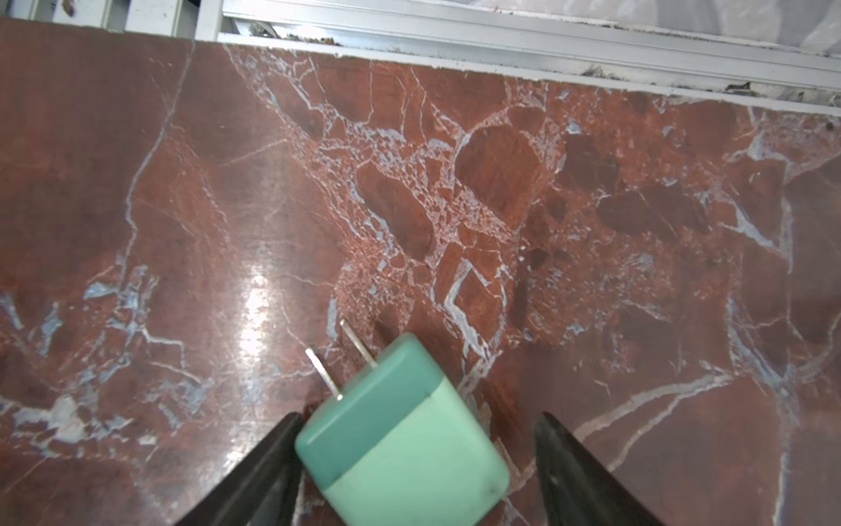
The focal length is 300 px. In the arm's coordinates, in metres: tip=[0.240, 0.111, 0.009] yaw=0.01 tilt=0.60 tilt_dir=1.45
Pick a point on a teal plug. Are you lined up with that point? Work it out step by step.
Teal plug: at (401, 459)
Spot straight below the gripper: (416, 432)
Error right in the image ≈ -0.006 m
Error up in the image ≈ 0.001 m
Image right, in the arm's axes = (cos(yaw), sin(yaw)) = (cos(0.01), sin(0.01)) = (1.000, 0.010)
Image up, in the arm's axes = (-sin(yaw), cos(yaw)) = (-0.010, 1.000)
Move = error right × image right + error up × image up = -0.006 × (1.000, 0.010) + 0.001 × (-0.010, 1.000) = (-0.006, 0.001) m
Goal = tip + move = (0.240, 0.111) + (-0.006, 0.001) = (0.234, 0.112) m
Length of the move = √((-0.006)² + 0.001²) = 0.006 m
Lined up (within 0.02 m)? 0.006 < 0.02, so yes
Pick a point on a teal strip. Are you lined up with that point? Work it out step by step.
Teal strip: at (351, 422)
Spot straight below the gripper: (416, 432)
Error right in the image ≈ -0.019 m
Error up in the image ≈ 0.010 m
Image right, in the arm's axes = (cos(yaw), sin(yaw)) = (cos(0.01), sin(0.01)) = (1.000, 0.010)
Image up, in the arm's axes = (-sin(yaw), cos(yaw)) = (-0.010, 1.000)
Move = error right × image right + error up × image up = -0.019 × (1.000, 0.010) + 0.010 × (-0.010, 1.000) = (-0.019, 0.010) m
Goal = tip + move = (0.240, 0.111) + (-0.019, 0.010) = (0.221, 0.121) m
Length of the move = √((-0.019)² + 0.010²) = 0.021 m
Lined up (within 0.02 m)? 0.021 ≥ 0.02, so no
